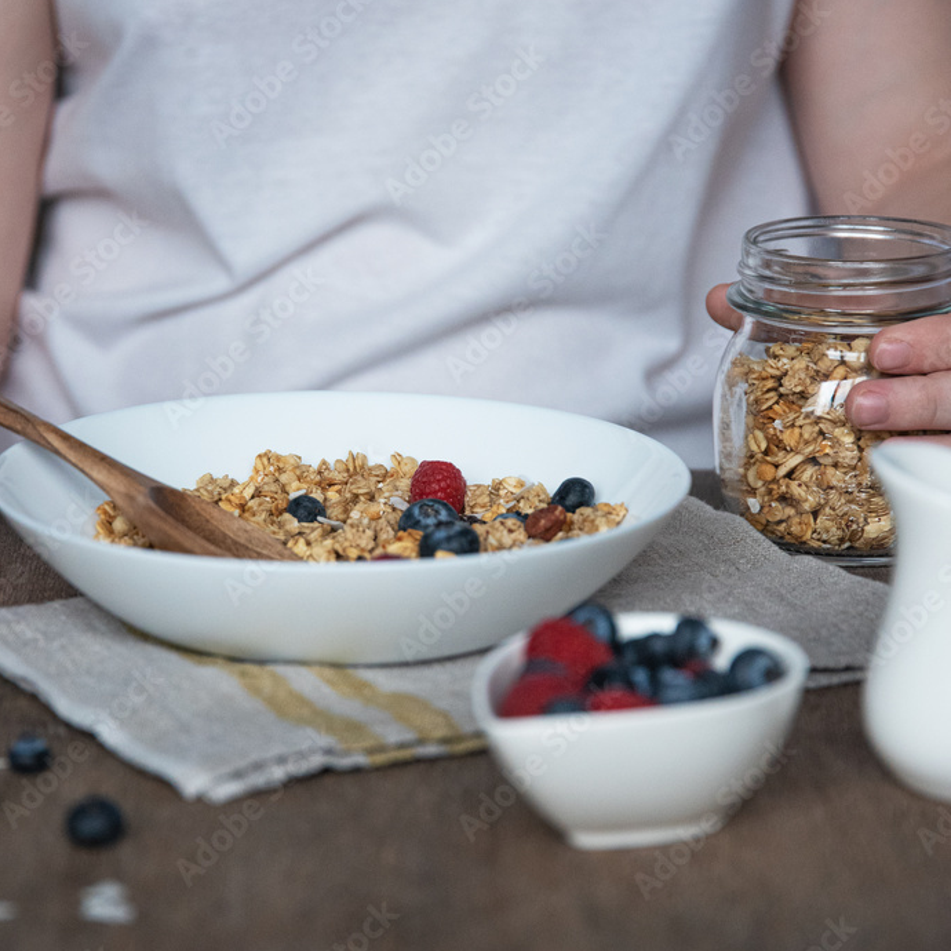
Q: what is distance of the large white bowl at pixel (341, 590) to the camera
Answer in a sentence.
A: The camera's distance to the large white bowl at pixel (341, 590) comes out to 67 centimeters.
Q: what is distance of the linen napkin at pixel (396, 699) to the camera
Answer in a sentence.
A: The range from the camera to the linen napkin at pixel (396, 699) is 69 centimeters.
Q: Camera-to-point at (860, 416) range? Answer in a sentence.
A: The z-distance from the camera to the point at (860, 416) is 80 centimeters.
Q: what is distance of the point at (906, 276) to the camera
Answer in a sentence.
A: The z-distance from the camera to the point at (906, 276) is 84 centimeters.
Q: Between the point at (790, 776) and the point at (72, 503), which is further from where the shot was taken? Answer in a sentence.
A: Between the point at (72, 503) and the point at (790, 776), the object deeper in the scene is the point at (72, 503).
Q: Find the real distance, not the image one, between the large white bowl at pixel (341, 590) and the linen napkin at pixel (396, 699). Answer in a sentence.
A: The vector from the large white bowl at pixel (341, 590) to the linen napkin at pixel (396, 699) has a length of 4 centimeters.
